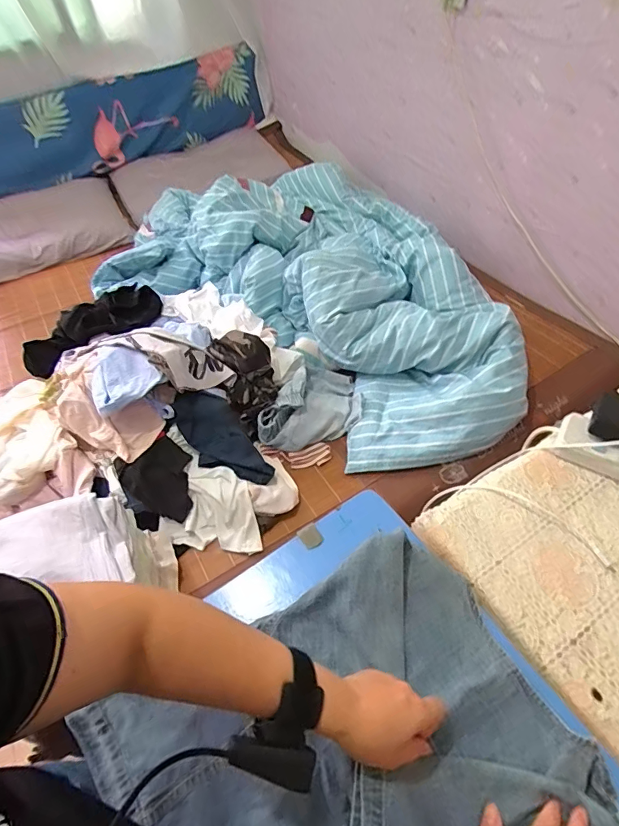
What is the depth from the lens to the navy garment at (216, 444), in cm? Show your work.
Edge pixels: (196, 391), (261, 485)
True size parallel to the image plane ≈ 25.4 cm
Apparent size = √((261 - 196)² + (485 - 391)²) = 114 px
Focal length ≈ 450 px
Distance from the camera = focal length × true size / apparent size = 450 × 25.4 / 114 = 100.3 cm
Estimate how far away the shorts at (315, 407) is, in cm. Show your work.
Edge pixels: (258, 413), (361, 413)
True size parallel to the image plane ≈ 24.8 cm
Apparent size = 361 - 258 = 103 px
Distance from the camera = focal length × true size / apparent size = 450 × 24.8 / 103 = 108.3 cm
